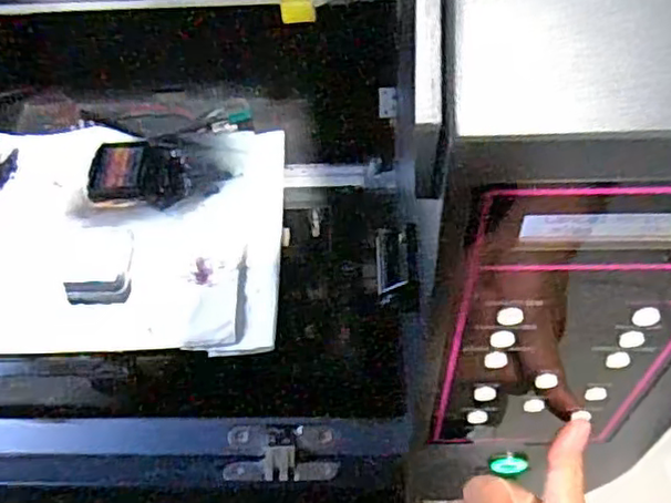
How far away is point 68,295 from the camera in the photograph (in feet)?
1.416

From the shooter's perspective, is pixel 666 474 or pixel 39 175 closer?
pixel 39 175

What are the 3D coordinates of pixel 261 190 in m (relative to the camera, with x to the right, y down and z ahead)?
(-0.051, -0.042, 0.483)

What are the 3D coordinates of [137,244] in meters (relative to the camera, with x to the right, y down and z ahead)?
(-0.128, -0.005, 0.453)

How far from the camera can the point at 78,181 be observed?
50.2 cm

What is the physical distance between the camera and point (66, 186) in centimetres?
50.0

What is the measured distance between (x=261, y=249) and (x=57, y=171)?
0.569ft

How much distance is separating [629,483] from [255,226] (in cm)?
115.0

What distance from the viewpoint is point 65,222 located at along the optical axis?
468 millimetres

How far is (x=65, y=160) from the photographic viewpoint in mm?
514

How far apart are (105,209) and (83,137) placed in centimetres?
8.1

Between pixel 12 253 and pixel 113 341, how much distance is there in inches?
4.09

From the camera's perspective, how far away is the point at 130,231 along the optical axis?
458mm

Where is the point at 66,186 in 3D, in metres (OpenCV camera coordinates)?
(-0.191, -0.046, 0.500)

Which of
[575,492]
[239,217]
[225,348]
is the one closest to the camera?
[575,492]

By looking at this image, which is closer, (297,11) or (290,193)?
(297,11)

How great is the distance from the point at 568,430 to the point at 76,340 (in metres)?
0.285

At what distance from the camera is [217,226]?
468 millimetres

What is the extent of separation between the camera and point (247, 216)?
0.471 m

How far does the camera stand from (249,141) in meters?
0.508

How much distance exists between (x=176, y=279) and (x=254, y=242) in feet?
0.181

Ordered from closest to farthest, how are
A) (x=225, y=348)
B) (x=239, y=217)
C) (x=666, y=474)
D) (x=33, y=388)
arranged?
(x=225, y=348) → (x=239, y=217) → (x=33, y=388) → (x=666, y=474)

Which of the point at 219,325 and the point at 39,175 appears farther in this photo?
the point at 39,175
